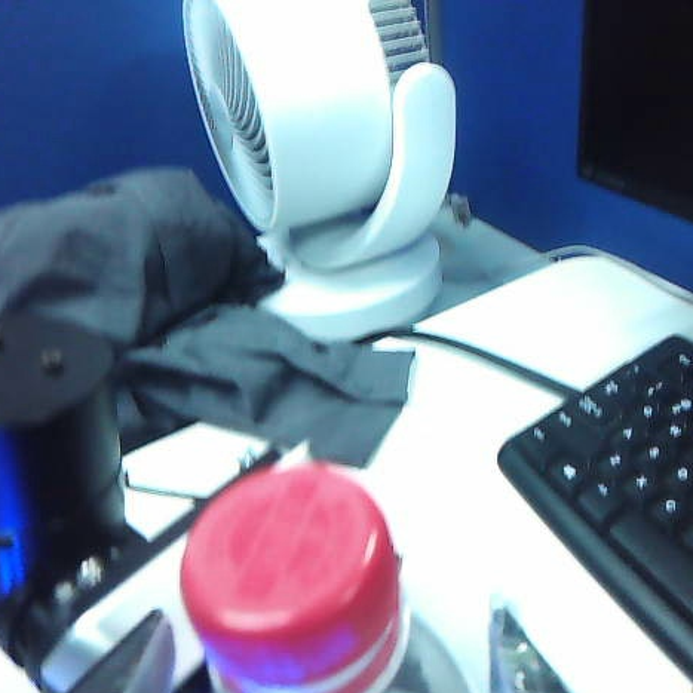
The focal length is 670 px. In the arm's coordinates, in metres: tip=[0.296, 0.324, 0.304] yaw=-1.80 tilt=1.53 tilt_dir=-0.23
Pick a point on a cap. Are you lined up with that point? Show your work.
Cap: pixel (293, 577)
Going straight down, the gripper lands at: (329, 616)
Gap right in the picture ≈ -0.002 m
Gap up in the picture ≈ -0.004 m
Picture right, in the arm's axes = (cos(yaw), sin(yaw)) = (cos(-1.80), sin(-1.80)) = (-0.227, -0.974)
Picture up, in the arm's axes = (-sin(yaw), cos(yaw)) = (0.974, -0.227)
Move = gap right × picture right + gap up × picture up = -0.002 × (-0.227, -0.974) + (-0.004) × (0.974, -0.227) = (-0.003, 0.003) m
Goal = tip + move = (0.296, 0.324) + (-0.003, 0.003) = (0.293, 0.327) m
Length of the move = √((-0.003)² + 0.003²) = 0.004 m
Lined up (within 0.02 m)? 0.004 < 0.02, so yes
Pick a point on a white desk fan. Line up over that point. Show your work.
White desk fan: pixel (324, 165)
Going straight down, the gripper lands at: (329, 616)
Gap right in the picture ≈ -0.055 m
Gap up in the picture ≈ 0.426 m
Picture right, in the arm's axes = (cos(yaw), sin(yaw)) = (cos(-1.80), sin(-1.80)) = (-0.227, -0.974)
Picture up, in the arm's axes = (-sin(yaw), cos(yaw)) = (0.974, -0.227)
Move = gap right × picture right + gap up × picture up = -0.055 × (-0.227, -0.974) + 0.426 × (0.974, -0.227) = (0.427, -0.043) m
Goal = tip + move = (0.296, 0.324) + (0.427, -0.043) = (0.723, 0.281) m
Length of the move = √(0.427² + (-0.043)²) = 0.429 m
Lined up to begin with (within 0.02 m)? 0.429 ≥ 0.02, so no
